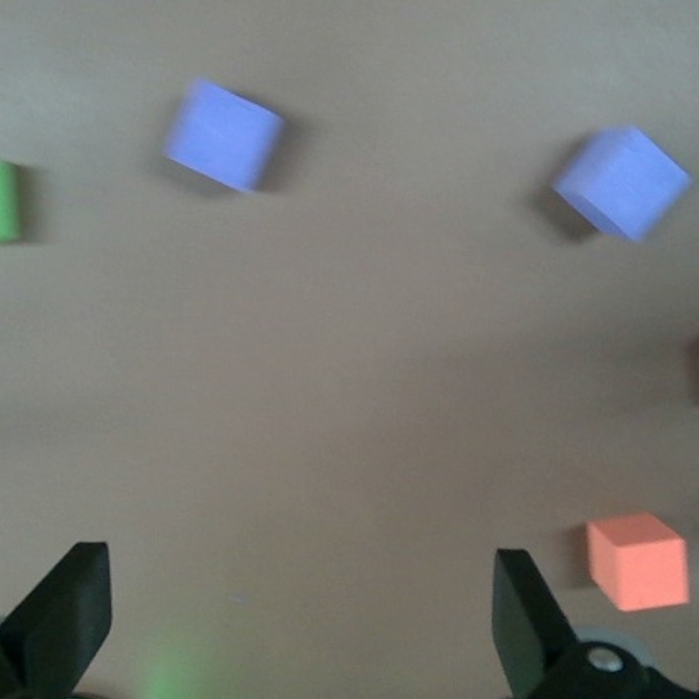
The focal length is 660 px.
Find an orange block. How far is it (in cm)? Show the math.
Pixel: (635, 554)
Endpoints: (589, 567), (686, 555)
Size in the image = sqrt((686 - 589)^2 + (567 - 555)^2) = 98 px
Real size ≈ 8.8 cm
Depth = focal length * real size / size in the image = 660 * 8.8 / 98 = 59.3 cm
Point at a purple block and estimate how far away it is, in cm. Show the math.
Pixel: (224, 137)
Endpoints: (205, 173), (241, 97)
Size in the image = sqrt((241 - 205)^2 + (173 - 97)^2) = 84 px
Real size ≈ 5.9 cm
Depth = focal length * real size / size in the image = 660 * 5.9 / 84 = 46.4 cm
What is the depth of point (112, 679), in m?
0.634
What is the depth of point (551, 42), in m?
0.513
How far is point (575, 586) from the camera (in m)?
0.635
